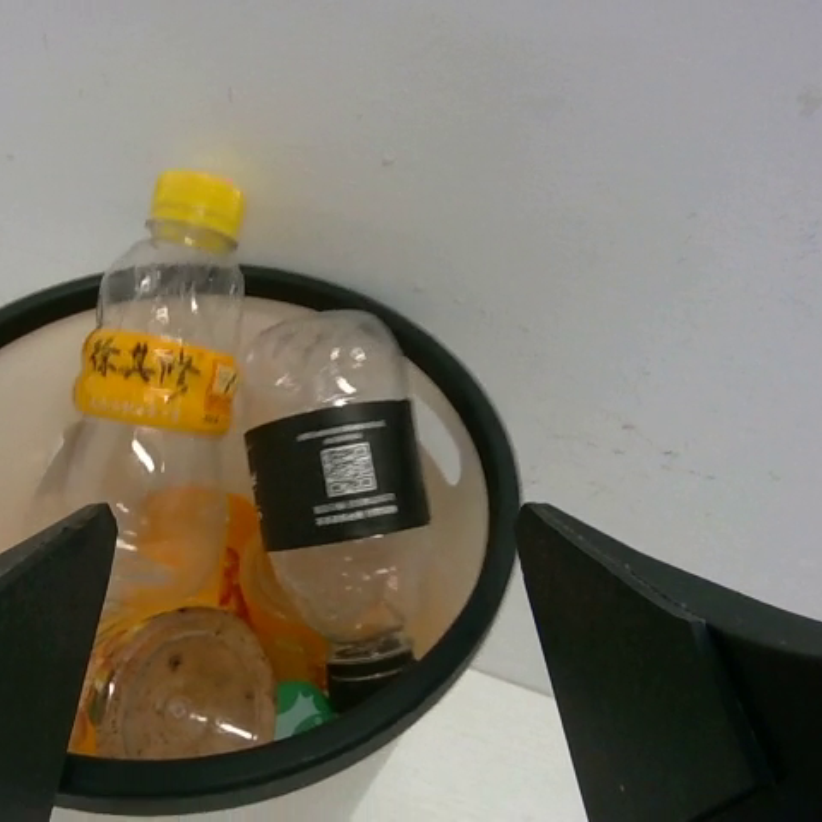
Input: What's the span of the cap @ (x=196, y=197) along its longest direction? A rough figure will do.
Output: 4cm
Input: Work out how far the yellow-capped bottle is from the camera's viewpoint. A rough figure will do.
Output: 21cm
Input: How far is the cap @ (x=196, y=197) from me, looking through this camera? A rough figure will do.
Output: 25cm
